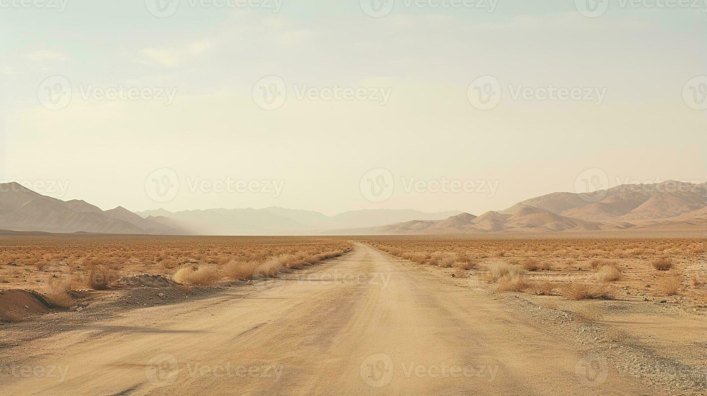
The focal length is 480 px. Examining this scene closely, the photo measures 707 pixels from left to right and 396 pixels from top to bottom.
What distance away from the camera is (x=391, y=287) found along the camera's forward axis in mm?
18672

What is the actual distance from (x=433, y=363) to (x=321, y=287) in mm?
12003

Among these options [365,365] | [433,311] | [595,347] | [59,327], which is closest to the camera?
[365,365]

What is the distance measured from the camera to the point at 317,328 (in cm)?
1014

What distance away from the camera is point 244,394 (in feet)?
19.1

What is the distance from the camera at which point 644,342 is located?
29.5 ft

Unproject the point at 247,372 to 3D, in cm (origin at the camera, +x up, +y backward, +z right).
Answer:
(-246, -673, -149)

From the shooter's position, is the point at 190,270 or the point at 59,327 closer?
the point at 59,327

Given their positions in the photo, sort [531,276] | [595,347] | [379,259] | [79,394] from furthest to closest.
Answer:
[379,259]
[531,276]
[595,347]
[79,394]

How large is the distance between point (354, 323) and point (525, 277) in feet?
47.2

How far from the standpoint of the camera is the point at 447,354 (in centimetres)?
784

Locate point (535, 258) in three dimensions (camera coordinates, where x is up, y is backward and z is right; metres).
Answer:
(-4.74, -37.25, 14.21)

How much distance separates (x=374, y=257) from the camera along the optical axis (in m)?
43.8

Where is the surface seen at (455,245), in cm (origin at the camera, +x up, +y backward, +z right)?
(-736, -7406, 1585)

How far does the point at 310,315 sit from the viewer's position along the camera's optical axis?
1182cm

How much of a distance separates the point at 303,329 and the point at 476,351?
3.72 meters

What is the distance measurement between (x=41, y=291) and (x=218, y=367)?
11.1m

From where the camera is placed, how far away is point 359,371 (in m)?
6.81

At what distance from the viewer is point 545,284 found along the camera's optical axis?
58.7ft

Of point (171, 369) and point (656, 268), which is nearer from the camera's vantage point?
point (171, 369)

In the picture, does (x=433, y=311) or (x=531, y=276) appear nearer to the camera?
(x=433, y=311)

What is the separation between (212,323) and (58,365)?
3.86 metres

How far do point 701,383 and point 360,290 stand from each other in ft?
39.6
